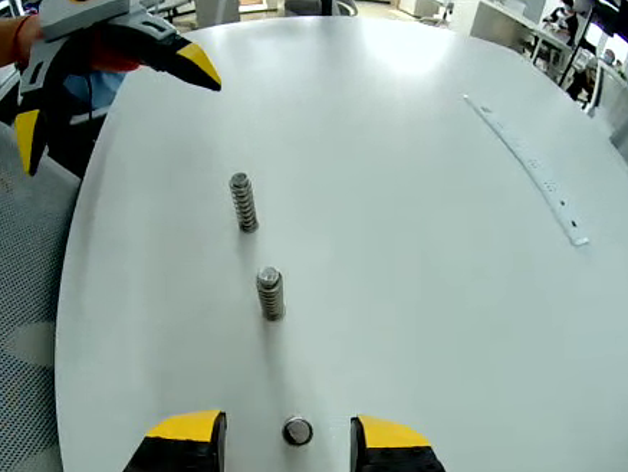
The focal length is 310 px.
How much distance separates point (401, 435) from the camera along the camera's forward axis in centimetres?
8.3

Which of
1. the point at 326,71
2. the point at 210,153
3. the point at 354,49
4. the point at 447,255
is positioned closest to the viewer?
the point at 447,255

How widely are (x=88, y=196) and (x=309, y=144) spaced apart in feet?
0.840

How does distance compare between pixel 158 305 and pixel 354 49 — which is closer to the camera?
pixel 158 305

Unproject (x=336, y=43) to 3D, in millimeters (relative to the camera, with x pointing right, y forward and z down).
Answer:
(55, 515, -379)

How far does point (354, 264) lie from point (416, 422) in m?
0.132

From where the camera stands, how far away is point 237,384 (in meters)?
0.185

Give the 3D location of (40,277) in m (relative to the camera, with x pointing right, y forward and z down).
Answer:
(-0.271, 0.212, 0.032)

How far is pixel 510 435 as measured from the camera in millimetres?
169

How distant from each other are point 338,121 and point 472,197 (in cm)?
17.7

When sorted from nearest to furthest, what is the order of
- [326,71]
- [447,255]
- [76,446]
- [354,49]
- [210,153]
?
1. [76,446]
2. [447,255]
3. [210,153]
4. [326,71]
5. [354,49]

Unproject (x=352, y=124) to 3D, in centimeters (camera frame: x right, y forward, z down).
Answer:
(4.9, 35.1, -13.5)

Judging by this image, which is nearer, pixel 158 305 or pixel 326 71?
pixel 158 305

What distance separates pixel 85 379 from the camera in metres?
0.170

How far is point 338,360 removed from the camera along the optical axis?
0.658ft

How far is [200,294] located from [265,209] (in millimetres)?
95

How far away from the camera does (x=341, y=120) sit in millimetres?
355

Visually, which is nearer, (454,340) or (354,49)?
(454,340)

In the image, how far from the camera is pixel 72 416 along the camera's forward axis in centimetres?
15.0

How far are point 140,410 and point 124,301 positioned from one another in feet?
0.300

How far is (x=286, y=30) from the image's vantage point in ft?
1.811

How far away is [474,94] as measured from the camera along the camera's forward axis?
0.455 metres

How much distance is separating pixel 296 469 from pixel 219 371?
0.287ft
